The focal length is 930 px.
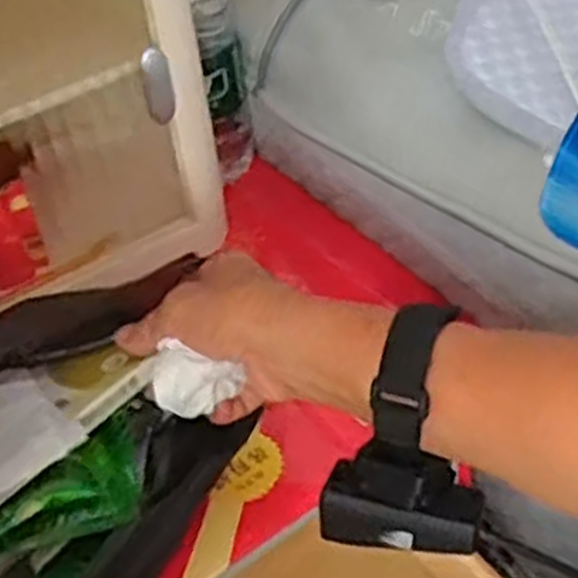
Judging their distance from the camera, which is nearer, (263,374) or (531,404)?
(531,404)

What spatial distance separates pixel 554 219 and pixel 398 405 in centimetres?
19.4

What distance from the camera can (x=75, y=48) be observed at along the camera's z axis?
2.284 feet

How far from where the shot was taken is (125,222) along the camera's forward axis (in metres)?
0.830

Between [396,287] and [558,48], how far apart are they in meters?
0.200

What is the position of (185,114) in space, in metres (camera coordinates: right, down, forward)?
(-0.068, -0.116, 0.614)

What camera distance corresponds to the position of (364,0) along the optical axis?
66.7 centimetres

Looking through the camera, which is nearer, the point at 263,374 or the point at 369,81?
the point at 263,374

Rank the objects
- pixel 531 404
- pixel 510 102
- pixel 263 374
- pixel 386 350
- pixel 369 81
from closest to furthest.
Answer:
pixel 531 404
pixel 386 350
pixel 263 374
pixel 510 102
pixel 369 81

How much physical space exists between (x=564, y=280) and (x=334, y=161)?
201 millimetres

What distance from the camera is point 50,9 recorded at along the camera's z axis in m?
0.677

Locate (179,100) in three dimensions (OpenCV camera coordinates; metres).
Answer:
(-0.071, -0.124, 0.607)

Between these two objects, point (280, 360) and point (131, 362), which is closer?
point (280, 360)

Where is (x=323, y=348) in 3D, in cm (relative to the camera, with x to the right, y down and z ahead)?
(1.6, 2.7, 42.2)

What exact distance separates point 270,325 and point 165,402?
0.077 m

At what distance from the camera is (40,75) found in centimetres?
69.4

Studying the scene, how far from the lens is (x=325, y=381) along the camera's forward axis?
1.418 feet

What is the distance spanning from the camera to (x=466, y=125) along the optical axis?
1.906 ft

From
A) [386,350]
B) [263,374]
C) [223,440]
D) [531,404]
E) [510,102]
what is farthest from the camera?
[510,102]

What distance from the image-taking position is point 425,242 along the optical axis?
2.016ft

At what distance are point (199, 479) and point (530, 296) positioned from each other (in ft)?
0.716

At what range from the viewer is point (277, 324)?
0.434m

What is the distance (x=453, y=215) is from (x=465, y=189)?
0.018m
